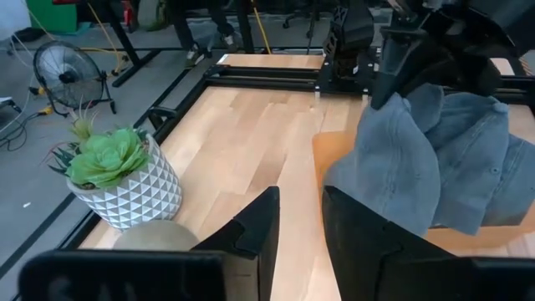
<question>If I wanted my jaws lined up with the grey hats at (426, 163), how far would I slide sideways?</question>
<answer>Right 14.6 cm.</answer>
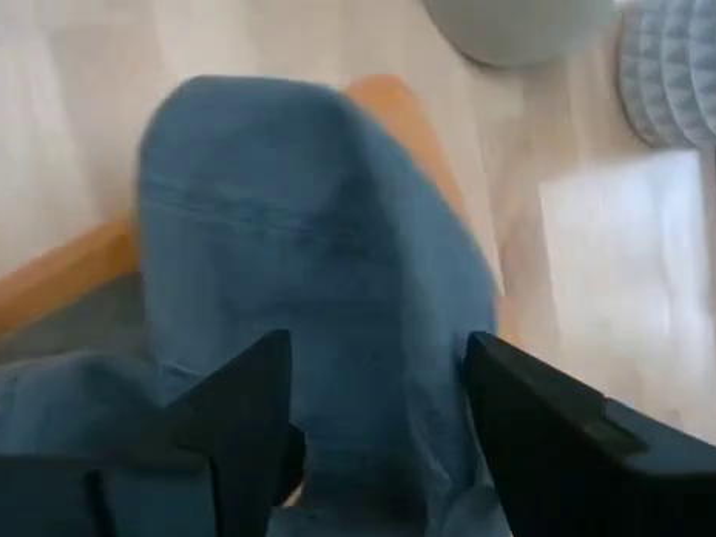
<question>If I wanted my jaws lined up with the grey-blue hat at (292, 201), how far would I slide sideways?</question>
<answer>Left 2.2 cm.</answer>
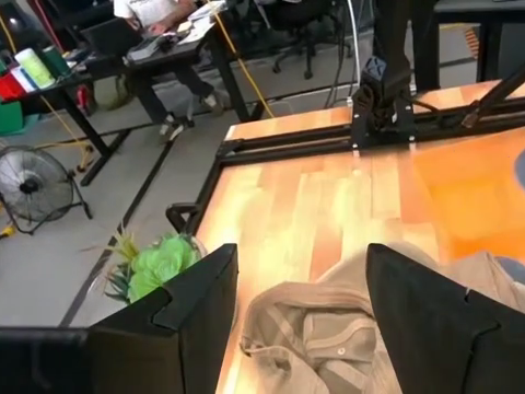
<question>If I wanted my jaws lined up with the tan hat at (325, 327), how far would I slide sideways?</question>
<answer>Right 6.0 cm.</answer>
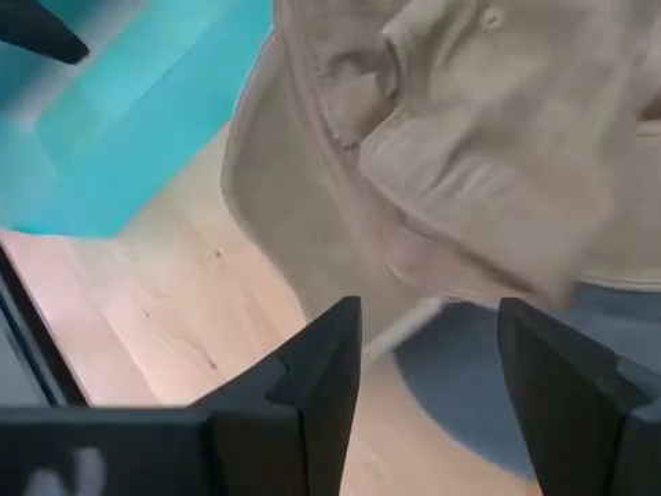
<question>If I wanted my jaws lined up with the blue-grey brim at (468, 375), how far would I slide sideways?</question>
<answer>Right 2.1 cm.</answer>
